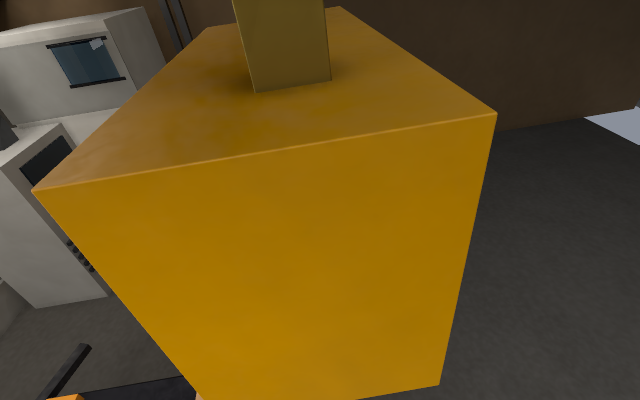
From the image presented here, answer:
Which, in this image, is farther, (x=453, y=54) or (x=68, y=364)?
(x=453, y=54)

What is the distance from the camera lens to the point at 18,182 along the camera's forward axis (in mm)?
2497

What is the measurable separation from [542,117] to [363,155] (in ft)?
19.24

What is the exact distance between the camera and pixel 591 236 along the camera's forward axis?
3115mm

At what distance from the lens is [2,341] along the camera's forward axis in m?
3.01

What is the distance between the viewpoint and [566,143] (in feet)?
14.60

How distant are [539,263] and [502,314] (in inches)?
28.48

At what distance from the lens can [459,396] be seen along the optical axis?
2.18 meters

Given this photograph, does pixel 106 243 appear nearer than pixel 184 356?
Yes

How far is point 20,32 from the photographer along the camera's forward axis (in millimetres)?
2620

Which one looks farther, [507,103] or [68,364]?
[507,103]

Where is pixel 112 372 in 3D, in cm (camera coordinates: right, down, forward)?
(-170.2, 141.5, 263.2)

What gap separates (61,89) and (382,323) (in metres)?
3.62

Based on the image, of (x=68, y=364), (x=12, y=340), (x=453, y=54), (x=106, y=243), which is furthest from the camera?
(x=453, y=54)

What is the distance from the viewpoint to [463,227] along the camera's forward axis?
288 mm

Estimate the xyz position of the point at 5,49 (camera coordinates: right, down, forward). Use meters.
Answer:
(-2.583, -1.236, 2.635)

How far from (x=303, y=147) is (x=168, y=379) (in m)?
1.90

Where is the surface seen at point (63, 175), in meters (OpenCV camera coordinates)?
(-0.185, -0.018, 0.232)

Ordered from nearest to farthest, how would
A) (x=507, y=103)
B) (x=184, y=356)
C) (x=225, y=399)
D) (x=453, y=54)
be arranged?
(x=184, y=356) → (x=225, y=399) → (x=453, y=54) → (x=507, y=103)

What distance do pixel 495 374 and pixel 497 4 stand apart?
4.06 metres

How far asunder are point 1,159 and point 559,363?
14.485 feet

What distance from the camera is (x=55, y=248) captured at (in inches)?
112.29

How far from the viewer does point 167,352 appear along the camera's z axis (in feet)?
1.16
